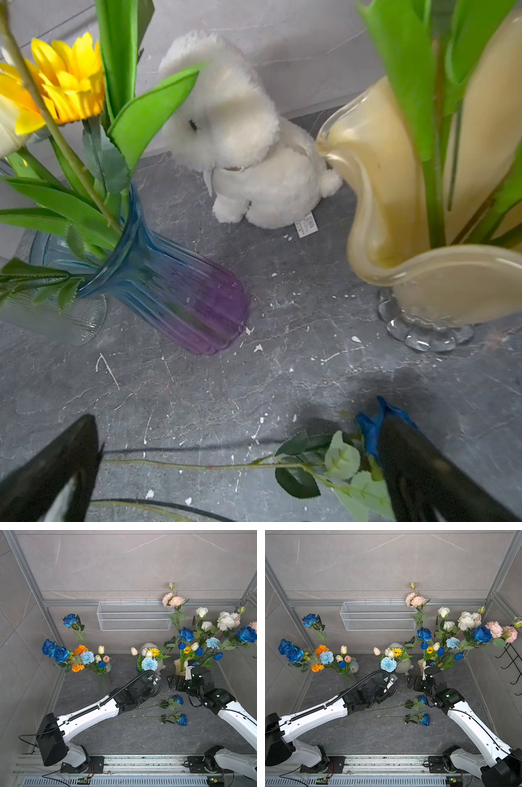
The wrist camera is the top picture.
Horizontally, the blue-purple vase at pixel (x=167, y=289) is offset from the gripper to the left.
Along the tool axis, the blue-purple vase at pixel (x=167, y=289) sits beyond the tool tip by 16 cm.
